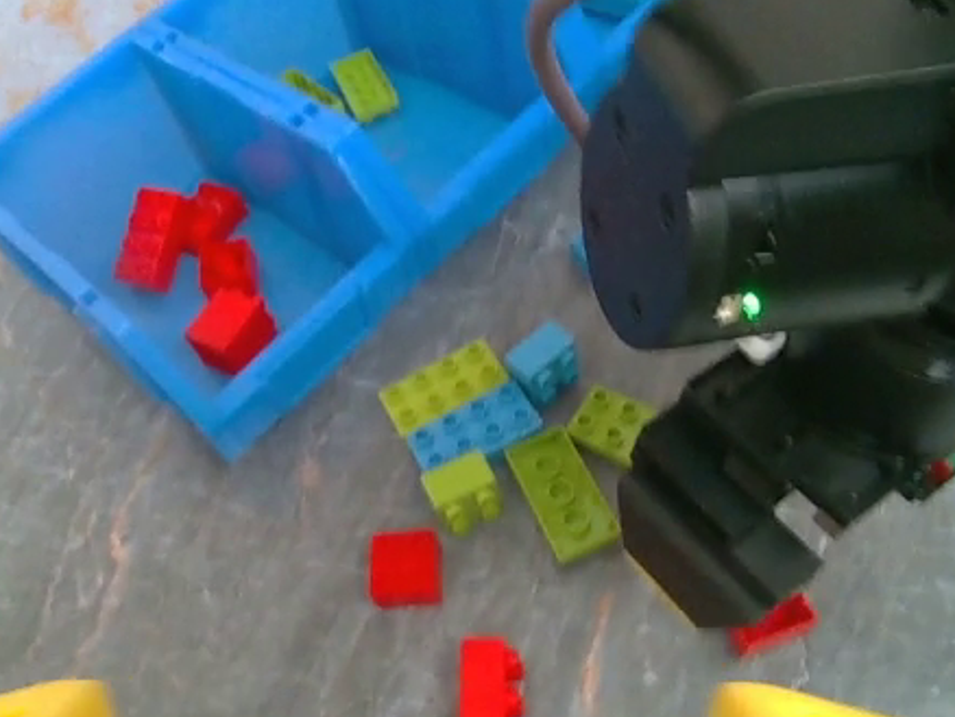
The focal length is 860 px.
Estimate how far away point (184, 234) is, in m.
0.557
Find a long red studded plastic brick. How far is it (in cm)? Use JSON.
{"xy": [489, 715], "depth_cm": 34.6}
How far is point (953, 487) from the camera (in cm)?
38.0
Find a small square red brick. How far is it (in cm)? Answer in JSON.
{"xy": [404, 567], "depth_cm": 40.2}
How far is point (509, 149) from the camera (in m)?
0.482
